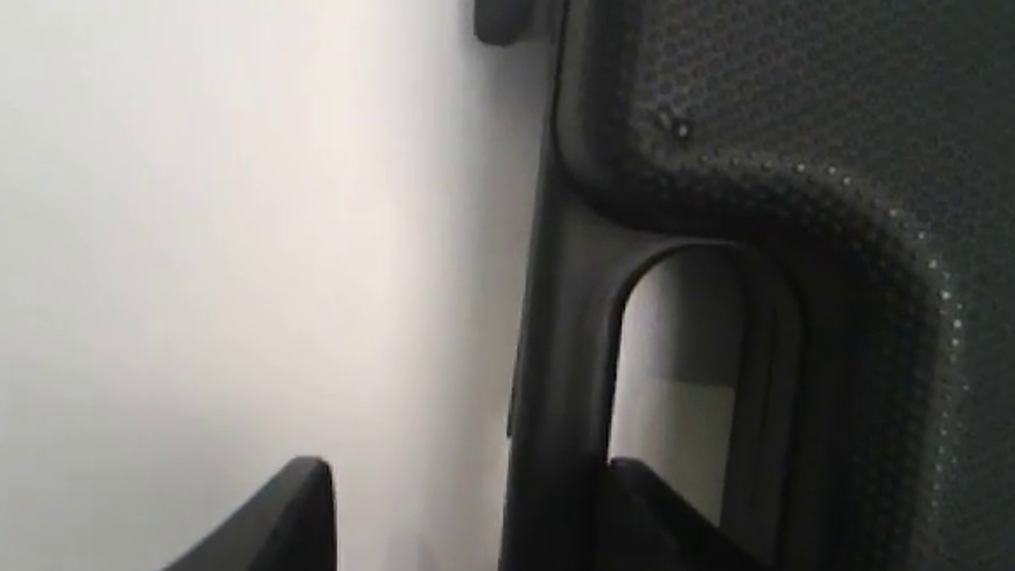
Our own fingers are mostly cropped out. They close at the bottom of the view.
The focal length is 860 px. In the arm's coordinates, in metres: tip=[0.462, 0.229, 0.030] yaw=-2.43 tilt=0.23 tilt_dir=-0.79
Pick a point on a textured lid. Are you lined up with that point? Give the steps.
Textured lid: pixel (823, 135)
Where the gripper would land: (462, 475)
Offset right in the picture: about 0.039 m
Offset up in the picture: about 0.057 m
Picture right, in the arm's axes = (cos(yaw), sin(yaw)) = (cos(-2.43), sin(-2.43)) = (-0.757, -0.653)
Picture up, in the arm's axes = (-sin(yaw), cos(yaw)) = (0.653, -0.757)
Move = offset right * picture right + offset up * picture up = 0.039 * (-0.757, -0.653) + 0.057 * (0.653, -0.757) = (0.008, -0.069) m
New position = tip + move = (0.462, 0.229) + (0.008, -0.069) = (0.470, 0.160) m
Length of the move = sqrt(0.008^2 + (-0.069)^2) = 0.069 m
Lined up (within 0.02 m)? 0.069 >= 0.02, so no
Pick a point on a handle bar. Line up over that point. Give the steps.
Handle bar: pixel (559, 467)
Where the gripper would land: (462, 475)
Offset right in the picture: about 0.013 m
Offset up in the picture: about 0.013 m
Picture right, in the arm's axes = (cos(yaw), sin(yaw)) = (cos(-2.43), sin(-2.43)) = (-0.757, -0.653)
Picture up, in the arm's axes = (-sin(yaw), cos(yaw)) = (0.653, -0.757)
Move = offset right * picture right + offset up * picture up = 0.013 * (-0.757, -0.653) + 0.013 * (0.653, -0.757) = (-0.001, -0.018) m
New position = tip + move = (0.462, 0.229) + (-0.001, -0.018) = (0.461, 0.211) m
Length of the move = sqrt((-0.001)^2 + (-0.018)^2) = 0.018 m
Lined up already (within 0.02 m)? 0.018 < 0.02, so yes
